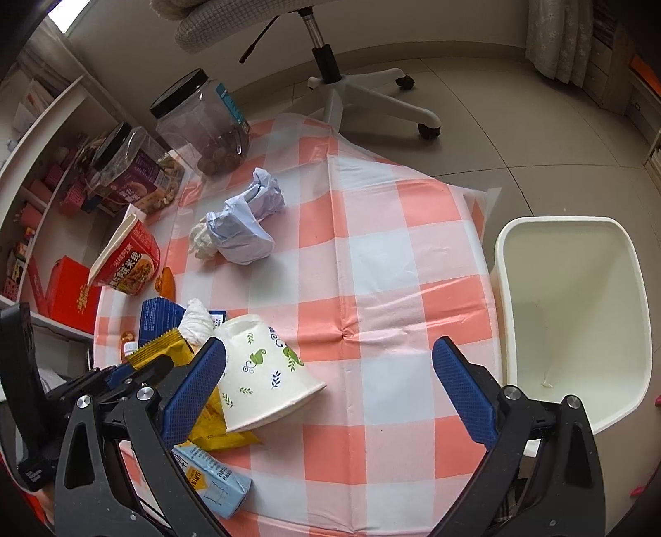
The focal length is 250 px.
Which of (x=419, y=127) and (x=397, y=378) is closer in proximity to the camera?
(x=397, y=378)

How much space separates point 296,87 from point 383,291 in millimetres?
1109

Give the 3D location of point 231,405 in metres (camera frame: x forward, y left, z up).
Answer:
(0.160, 0.073, -0.100)

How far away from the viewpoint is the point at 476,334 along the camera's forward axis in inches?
7.03

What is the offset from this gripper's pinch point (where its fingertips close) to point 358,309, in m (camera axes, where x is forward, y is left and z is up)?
(0.086, -0.023, 0.003)

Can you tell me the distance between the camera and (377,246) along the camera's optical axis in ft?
0.758

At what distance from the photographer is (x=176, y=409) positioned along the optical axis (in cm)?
6.4

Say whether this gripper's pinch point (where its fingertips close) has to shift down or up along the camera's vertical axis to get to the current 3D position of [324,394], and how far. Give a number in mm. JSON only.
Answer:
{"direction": "down", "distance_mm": 68}

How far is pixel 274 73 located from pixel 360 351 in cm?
122.0

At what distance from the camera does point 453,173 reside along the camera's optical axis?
0.541 metres

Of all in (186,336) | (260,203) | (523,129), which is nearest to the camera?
(186,336)

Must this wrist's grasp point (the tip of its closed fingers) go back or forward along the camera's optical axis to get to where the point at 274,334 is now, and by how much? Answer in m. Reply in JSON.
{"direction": "forward", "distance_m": 0.077}

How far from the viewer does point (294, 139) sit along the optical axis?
1.071ft

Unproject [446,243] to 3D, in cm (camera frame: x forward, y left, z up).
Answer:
(21.5, -10.6, 2.4)

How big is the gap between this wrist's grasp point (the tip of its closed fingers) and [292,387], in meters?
0.067

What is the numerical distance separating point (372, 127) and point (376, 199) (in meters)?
0.551

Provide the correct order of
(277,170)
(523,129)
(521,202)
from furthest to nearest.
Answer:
(523,129), (521,202), (277,170)

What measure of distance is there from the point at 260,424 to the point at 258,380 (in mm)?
36

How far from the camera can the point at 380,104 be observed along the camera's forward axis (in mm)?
558

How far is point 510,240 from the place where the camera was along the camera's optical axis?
20.4 centimetres

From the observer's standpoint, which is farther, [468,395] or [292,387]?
[292,387]

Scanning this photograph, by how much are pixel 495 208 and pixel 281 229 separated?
0.484 meters

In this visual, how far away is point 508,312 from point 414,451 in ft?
0.449

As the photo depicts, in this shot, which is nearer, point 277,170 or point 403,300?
point 403,300

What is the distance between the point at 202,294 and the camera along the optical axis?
10.84 inches

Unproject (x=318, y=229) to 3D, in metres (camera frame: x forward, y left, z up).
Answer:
(0.257, 0.012, 0.041)

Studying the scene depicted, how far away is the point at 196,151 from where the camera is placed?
0.308 m
